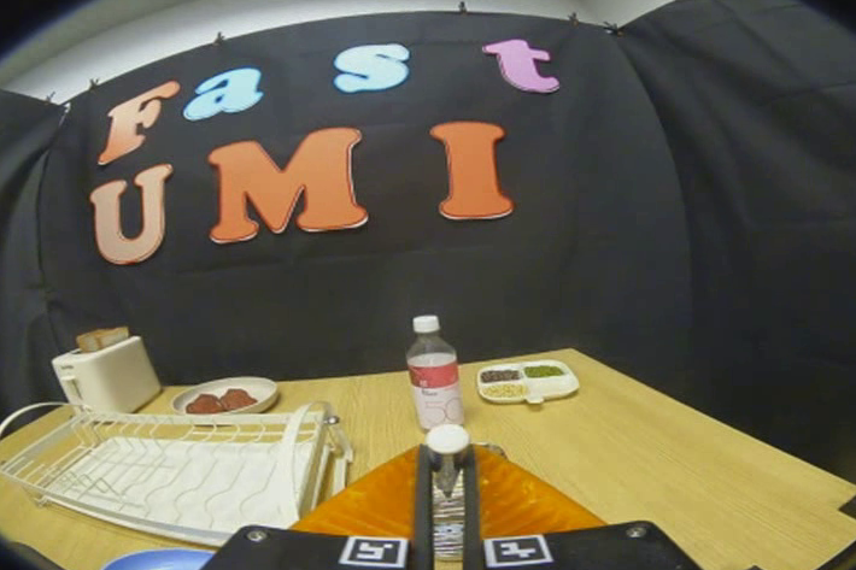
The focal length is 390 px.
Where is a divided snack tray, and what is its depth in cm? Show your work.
Pixel: (534, 387)
Edge pixels: (476, 382), (578, 382)
Size in the image = 578 - 476 = 102 px
True size ≈ 16.1 cm
Depth = focal length * true size / size in the image = 390 * 16.1 / 102 = 61.6 cm
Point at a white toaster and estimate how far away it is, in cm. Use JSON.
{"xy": [111, 381], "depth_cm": 49.8}
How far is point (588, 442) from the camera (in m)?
0.411
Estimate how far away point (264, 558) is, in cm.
6.1
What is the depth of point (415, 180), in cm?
73.0
